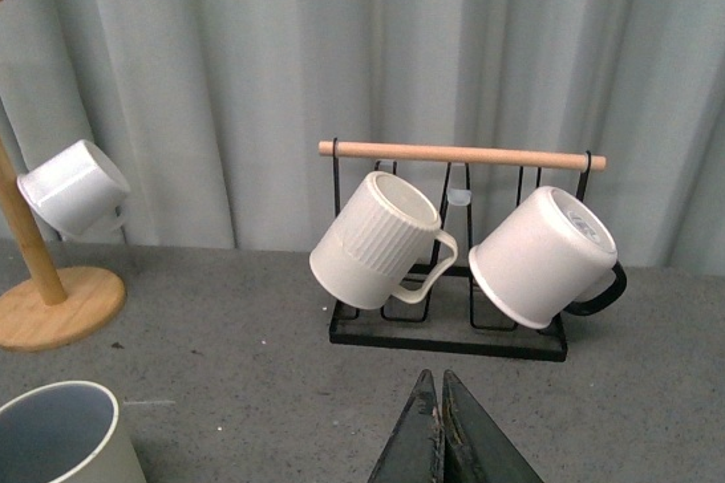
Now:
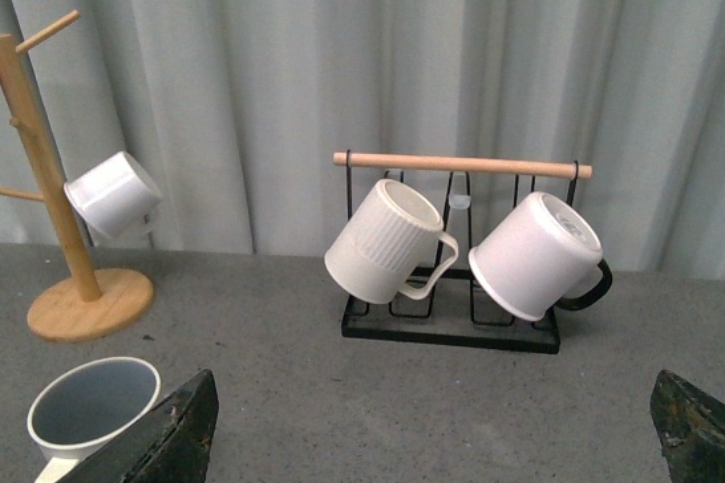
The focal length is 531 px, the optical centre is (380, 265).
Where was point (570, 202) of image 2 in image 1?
[581, 196]
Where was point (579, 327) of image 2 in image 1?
[587, 330]
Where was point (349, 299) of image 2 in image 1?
[337, 302]
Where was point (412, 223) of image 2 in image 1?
[406, 222]
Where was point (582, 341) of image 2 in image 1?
[590, 347]
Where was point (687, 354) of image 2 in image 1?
[704, 361]
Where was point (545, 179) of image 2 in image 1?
[552, 171]
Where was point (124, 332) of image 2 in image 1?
[91, 339]
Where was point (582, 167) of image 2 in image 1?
[594, 159]
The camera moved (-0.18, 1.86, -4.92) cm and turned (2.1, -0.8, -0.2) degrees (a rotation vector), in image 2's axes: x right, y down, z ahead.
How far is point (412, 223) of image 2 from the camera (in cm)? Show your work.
In image 1: (406, 222)
Lens distortion: small
With the camera's turn undone = (406, 222) rotated by (-2.1, 0.8, 0.2) degrees = (413, 242)
Shift in y = 242 - 223 = 19 px
Pixels from centre = 242 - 265 = -23 px
Depth = (focal length * move down - pixels from centre * move ahead) / shift = (531 * 1.86 - (-23) * (-4.92)) / 19 = (987.66 - 113.16) / 19 = 874.5 / 19 = 46.0 cm
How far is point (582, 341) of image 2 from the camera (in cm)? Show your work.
In image 1: (590, 347)
Lens distortion: small
With the camera's turn undone = (590, 347) rotated by (-2.1, 0.8, 0.2) degrees = (600, 368)
Shift in y = 368 - 341 = 27 px
Pixels from centre = 368 - 265 = 103 px
Depth = (focal length * move down - pixels from centre * move ahead) / shift = (531 * 1.86 - 103 * (-4.92)) / 27 = (987.66 - (-506.76)) / 27 = 1494.42 / 27 = 55.3 cm
